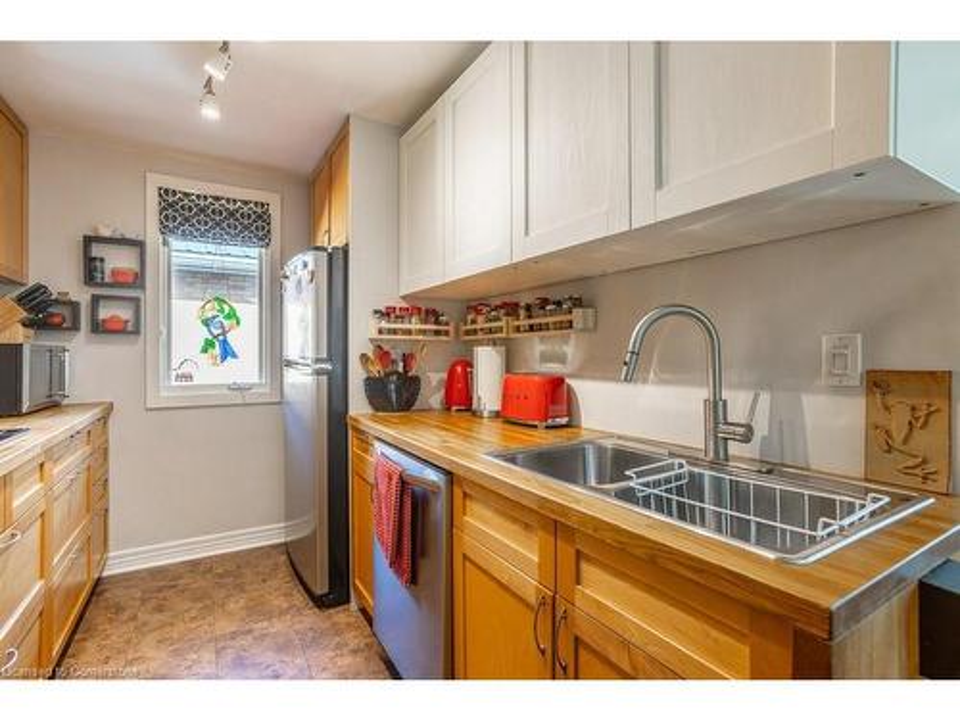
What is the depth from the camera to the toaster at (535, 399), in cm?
175.5
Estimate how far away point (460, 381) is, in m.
2.271
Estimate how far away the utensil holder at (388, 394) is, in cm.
219.3
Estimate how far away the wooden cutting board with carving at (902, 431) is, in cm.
97.0
